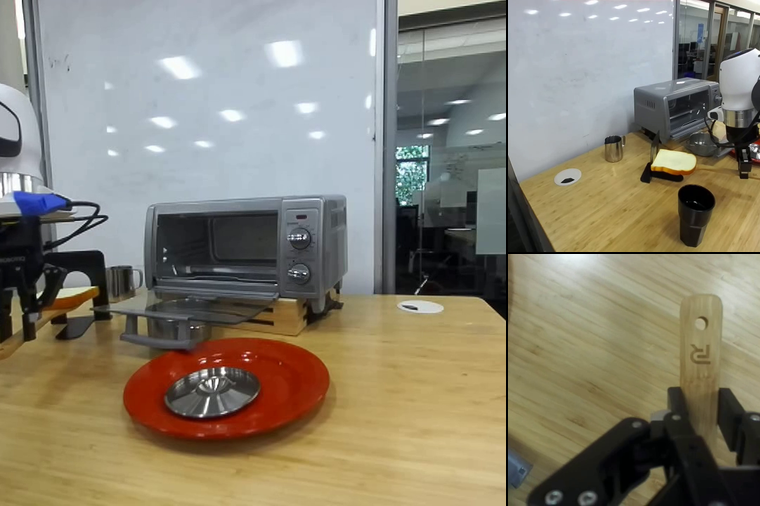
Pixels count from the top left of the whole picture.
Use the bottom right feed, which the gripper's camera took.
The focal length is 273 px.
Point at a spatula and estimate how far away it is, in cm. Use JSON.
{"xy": [700, 364], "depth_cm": 15.8}
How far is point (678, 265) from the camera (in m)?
0.226
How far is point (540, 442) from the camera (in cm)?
24.5
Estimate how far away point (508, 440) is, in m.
0.245
